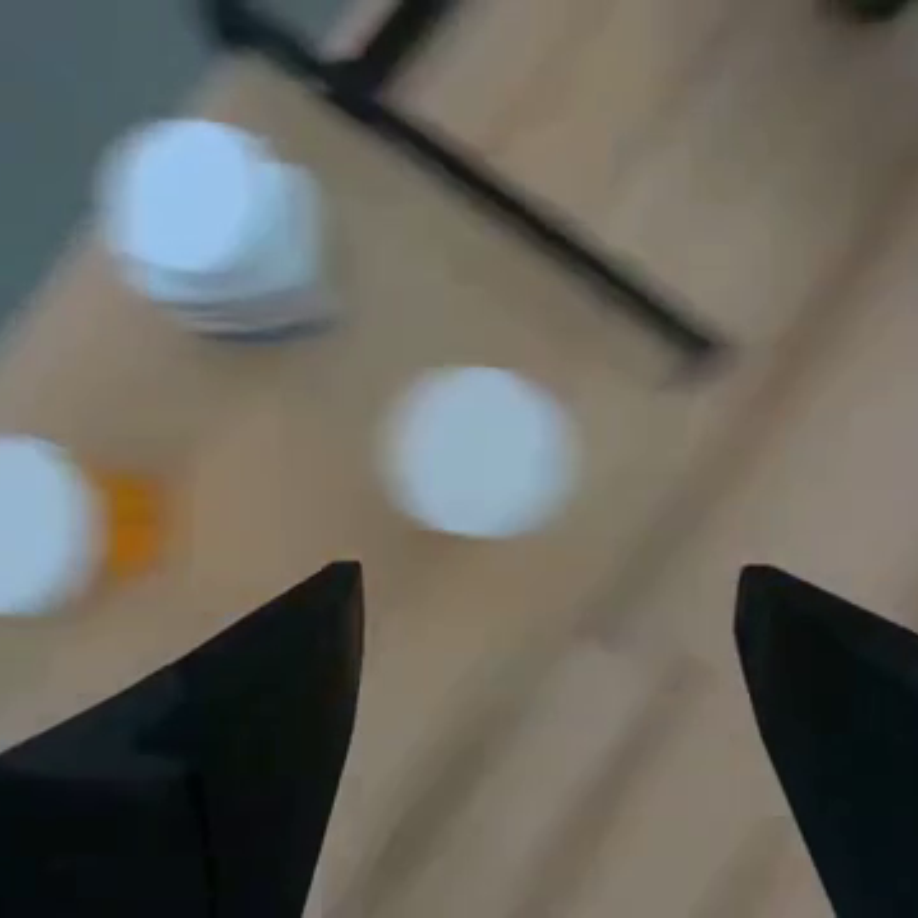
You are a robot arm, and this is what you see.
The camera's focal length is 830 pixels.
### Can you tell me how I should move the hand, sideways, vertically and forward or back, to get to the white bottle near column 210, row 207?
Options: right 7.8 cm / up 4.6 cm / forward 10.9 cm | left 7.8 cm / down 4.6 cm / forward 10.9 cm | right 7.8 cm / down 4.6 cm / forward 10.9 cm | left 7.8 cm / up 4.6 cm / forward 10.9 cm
left 7.8 cm / up 4.6 cm / forward 10.9 cm

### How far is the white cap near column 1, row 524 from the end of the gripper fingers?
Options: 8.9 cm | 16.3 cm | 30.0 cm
16.3 cm

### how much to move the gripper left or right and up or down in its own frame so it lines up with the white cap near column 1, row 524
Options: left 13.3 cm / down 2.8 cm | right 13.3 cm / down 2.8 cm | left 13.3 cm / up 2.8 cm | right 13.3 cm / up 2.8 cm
left 13.3 cm / down 2.8 cm

